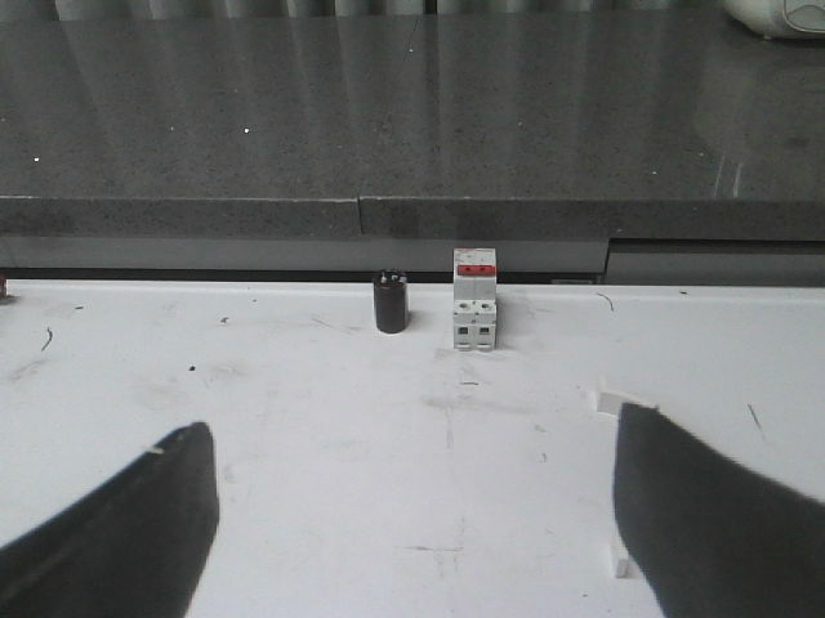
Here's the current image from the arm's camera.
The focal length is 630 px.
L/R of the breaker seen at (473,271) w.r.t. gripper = Right
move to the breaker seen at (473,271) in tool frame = Right: 4.8 cm / down: 9.4 cm / forward: 39.7 cm
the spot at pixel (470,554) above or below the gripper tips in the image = Below
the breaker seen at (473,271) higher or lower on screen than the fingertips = Higher
